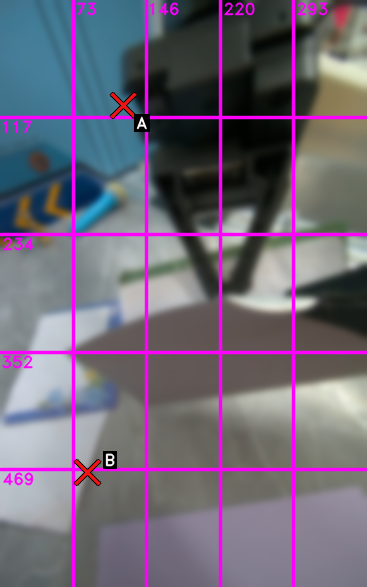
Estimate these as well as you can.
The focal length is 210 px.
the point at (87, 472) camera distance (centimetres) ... 21
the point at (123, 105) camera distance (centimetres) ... 58
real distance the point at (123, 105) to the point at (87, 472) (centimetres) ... 81
